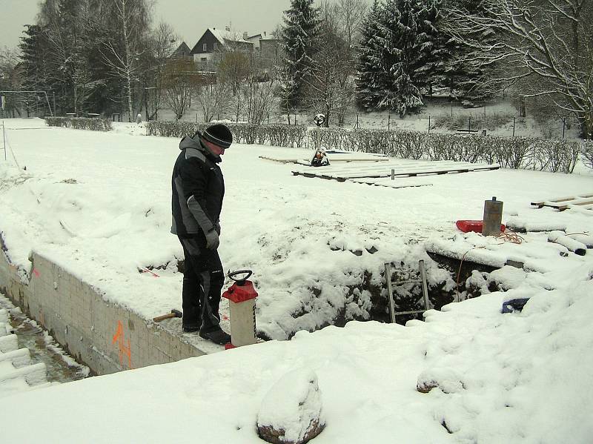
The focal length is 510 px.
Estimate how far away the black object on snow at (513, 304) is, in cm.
394.6
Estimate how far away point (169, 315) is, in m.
5.008
